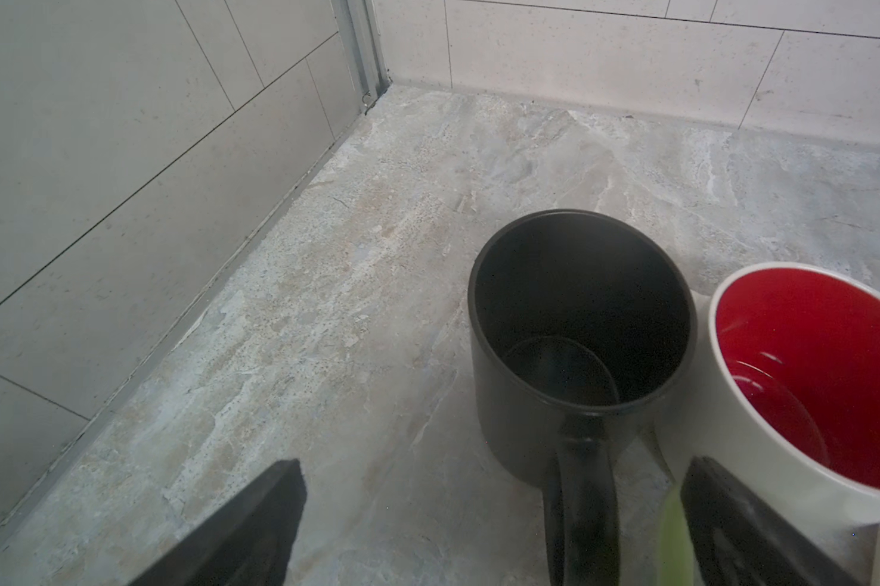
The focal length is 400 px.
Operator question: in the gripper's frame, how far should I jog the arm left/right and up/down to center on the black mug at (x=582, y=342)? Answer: 5.5 centimeters right / 5.8 centimeters down
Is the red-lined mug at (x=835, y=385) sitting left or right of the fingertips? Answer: right
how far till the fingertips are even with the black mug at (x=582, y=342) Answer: roughly 12.0 centimeters
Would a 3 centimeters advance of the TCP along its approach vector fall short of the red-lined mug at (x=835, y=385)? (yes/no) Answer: yes
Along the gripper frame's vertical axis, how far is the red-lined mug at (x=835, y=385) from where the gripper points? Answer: 3.9 centimeters down
